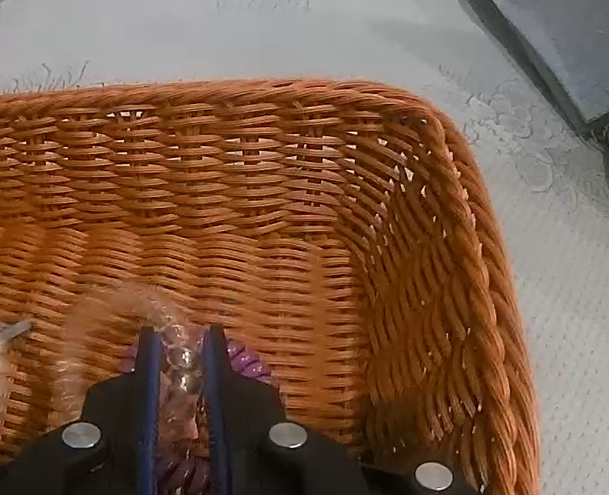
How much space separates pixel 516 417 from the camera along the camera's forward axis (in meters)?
0.099

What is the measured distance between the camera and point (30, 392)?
0.142 metres

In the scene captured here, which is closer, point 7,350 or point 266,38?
point 7,350

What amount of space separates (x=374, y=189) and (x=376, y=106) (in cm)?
3.2

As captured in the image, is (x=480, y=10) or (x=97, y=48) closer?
(x=97, y=48)

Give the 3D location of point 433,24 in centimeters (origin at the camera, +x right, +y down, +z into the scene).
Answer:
(13.4, -20.5, 40.6)

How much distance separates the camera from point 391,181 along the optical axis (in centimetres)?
17.9

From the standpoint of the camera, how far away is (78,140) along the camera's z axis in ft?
0.579

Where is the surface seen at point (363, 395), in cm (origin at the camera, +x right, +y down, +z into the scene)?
(2.2, 4.9, 15.6)

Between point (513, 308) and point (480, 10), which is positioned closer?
point (513, 308)

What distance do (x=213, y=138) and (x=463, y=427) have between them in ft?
0.441

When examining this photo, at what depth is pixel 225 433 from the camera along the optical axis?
0.269 feet

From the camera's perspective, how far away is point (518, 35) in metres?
0.385

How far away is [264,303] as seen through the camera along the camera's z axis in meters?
0.176

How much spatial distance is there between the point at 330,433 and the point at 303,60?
26.6 centimetres

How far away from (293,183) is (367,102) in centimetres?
4.4

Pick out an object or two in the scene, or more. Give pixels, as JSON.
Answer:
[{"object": "purple coil", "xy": [250, 366]}, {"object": "clear coil bracelet", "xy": [108, 308]}]

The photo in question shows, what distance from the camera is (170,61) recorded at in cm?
31.8
